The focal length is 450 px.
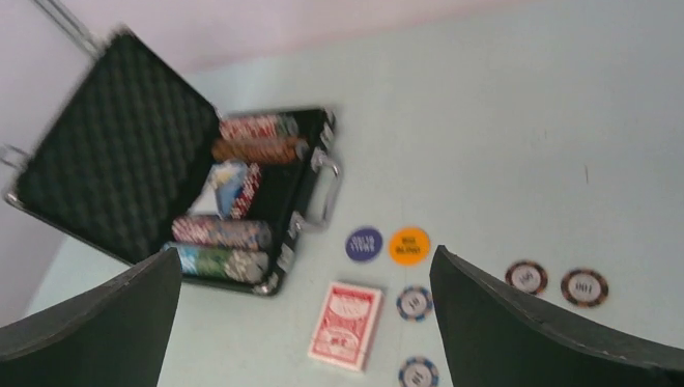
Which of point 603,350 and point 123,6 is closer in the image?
point 603,350

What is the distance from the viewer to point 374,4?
0.747 metres

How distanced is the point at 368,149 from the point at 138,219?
34.9 cm

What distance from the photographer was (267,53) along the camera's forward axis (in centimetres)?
88.2

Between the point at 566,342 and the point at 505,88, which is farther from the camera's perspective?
the point at 505,88

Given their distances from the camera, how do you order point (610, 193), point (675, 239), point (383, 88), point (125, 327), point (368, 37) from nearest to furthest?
point (125, 327) → point (675, 239) → point (610, 193) → point (383, 88) → point (368, 37)

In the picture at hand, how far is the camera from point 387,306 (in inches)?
19.97

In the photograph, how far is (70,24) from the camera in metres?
0.893

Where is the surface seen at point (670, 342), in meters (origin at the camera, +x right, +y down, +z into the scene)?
(0.280, 0.128, 0.396)

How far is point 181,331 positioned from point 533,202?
0.473m

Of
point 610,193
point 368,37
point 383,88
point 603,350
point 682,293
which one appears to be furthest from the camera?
point 368,37

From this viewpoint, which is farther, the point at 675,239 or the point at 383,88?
the point at 383,88

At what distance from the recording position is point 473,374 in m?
0.112

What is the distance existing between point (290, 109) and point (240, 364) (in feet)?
1.248

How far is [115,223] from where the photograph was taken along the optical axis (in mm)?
602

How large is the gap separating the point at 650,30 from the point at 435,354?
1.556 ft

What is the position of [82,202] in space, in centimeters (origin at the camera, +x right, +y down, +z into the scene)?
(-34.6, 1.2, 56.8)

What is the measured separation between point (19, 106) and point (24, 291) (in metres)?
0.357

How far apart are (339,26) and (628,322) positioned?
2.030ft

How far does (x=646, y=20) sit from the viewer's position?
58.9 cm

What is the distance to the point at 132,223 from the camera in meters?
0.623

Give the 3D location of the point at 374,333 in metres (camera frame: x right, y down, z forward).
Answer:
(0.035, 0.156, 0.495)

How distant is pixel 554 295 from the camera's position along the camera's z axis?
1.477ft
